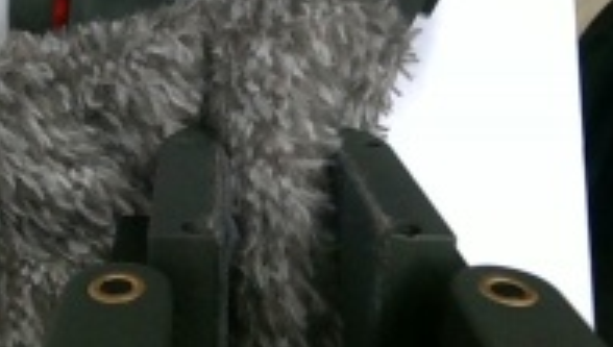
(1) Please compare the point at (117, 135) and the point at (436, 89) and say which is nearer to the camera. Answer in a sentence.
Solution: The point at (117, 135) is closer.
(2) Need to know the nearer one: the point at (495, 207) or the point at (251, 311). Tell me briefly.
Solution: The point at (251, 311), it seems.
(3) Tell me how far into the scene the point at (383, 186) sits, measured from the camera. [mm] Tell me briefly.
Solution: Estimated at 86 mm.
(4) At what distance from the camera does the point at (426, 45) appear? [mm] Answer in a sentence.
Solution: The depth is 174 mm.
